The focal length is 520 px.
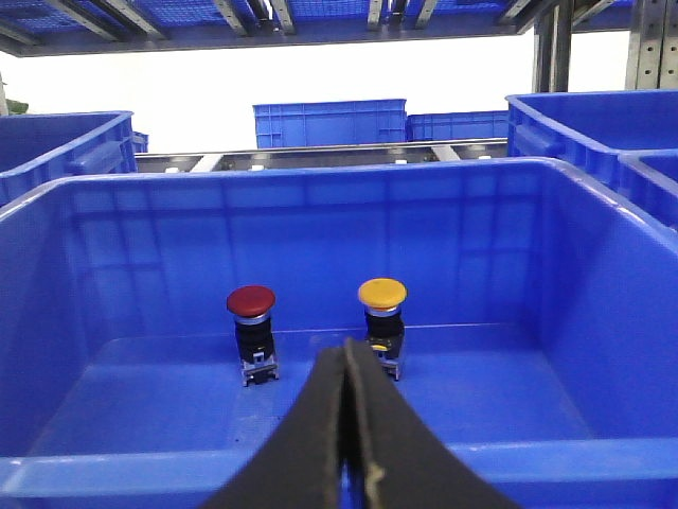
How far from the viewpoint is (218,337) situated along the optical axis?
49.6 centimetres

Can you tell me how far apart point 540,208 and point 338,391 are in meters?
0.396

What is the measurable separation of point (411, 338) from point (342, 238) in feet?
0.378

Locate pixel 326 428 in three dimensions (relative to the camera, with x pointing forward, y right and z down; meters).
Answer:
(0.080, -0.001, 0.028)

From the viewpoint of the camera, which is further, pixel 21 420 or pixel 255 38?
pixel 255 38

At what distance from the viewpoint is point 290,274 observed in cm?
47.4

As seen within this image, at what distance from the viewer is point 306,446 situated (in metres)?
0.075

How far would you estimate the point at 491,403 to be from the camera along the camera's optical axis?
40.7cm

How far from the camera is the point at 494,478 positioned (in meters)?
0.168

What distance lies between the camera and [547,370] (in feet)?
1.435

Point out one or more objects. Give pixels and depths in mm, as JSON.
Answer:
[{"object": "yellow button", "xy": [381, 294], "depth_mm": 410}, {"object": "red button", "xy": [251, 303], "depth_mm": 411}, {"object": "box floor", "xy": [160, 415], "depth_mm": 412}]

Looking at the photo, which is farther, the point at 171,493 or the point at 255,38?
the point at 255,38

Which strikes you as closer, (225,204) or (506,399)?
(506,399)

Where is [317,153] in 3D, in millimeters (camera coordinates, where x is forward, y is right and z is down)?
(1116, -39, -191)

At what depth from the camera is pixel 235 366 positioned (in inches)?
18.19

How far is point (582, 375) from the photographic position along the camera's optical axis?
0.384 m

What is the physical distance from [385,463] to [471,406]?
36.3cm

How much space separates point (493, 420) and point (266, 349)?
0.602 ft
